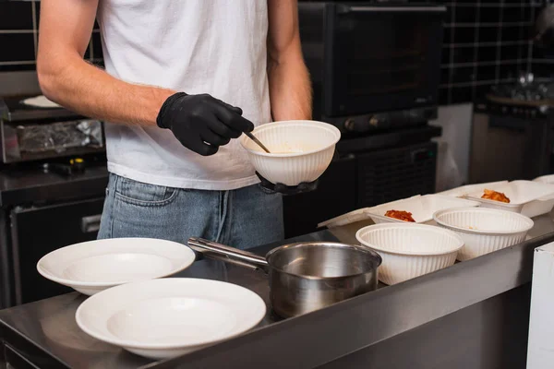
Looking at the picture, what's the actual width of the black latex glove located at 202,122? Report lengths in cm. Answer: Approx. 9 cm
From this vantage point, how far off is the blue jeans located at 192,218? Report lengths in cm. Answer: Approx. 209 cm
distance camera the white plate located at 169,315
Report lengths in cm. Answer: Approx. 159 cm
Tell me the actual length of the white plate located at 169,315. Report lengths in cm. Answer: Approx. 27 cm
